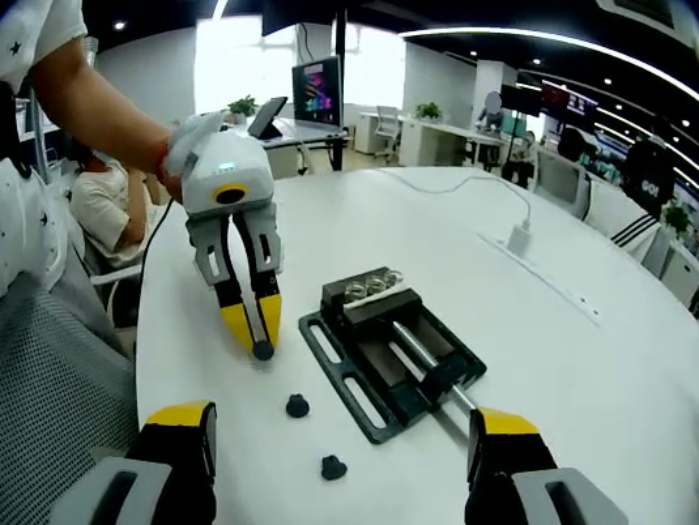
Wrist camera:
Q: What's the distance to point (298, 50) from the camera position? Tell me briefly.
A: Looks like 3.25m.
Q: Tell me the distance from the viewpoint to the vise at (393, 351). Answer in a sentence.
A: The depth is 0.23m.
Q: What depth would a depth sensor at the camera report for the vials at (373, 289)? Tell me briefly.
A: Around 0.26m.
Q: Is the gap between the camera and point (195, 110) smaller than 2m? Reply YES or NO.
A: NO.
Q: Estimate the camera's range to point (497, 161). Tell me briefly.
A: Close to 3.34m.
Q: Calculate the distance from the vials at (373, 289) to the vise at (393, 351). Tell me briefly.
A: Around 0.06m.
Q: What depth would a depth sensor at the camera report for point (549, 286)? Answer in a sentence.
A: It's roughly 0.36m from the lens.
Q: Check which of point (438, 145) and point (448, 90) is farther from the camera. Answer in a sentence.
A: Point (448, 90) is the farther one.
